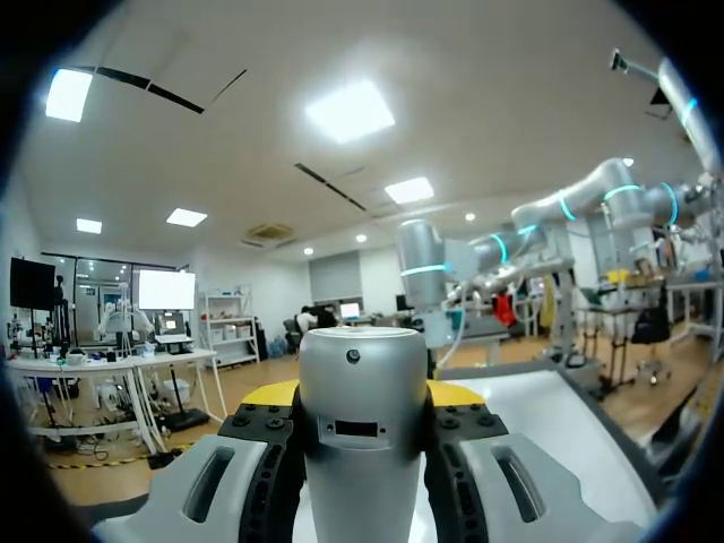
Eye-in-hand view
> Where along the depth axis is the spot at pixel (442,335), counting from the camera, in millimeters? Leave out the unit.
488
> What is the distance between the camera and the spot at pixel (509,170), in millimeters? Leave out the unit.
2676
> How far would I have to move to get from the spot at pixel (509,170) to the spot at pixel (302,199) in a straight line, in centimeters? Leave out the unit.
300.0
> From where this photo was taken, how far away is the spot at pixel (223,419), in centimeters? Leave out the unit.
176.8
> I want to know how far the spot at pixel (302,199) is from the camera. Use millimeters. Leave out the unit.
3232
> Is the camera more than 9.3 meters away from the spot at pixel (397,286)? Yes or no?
No
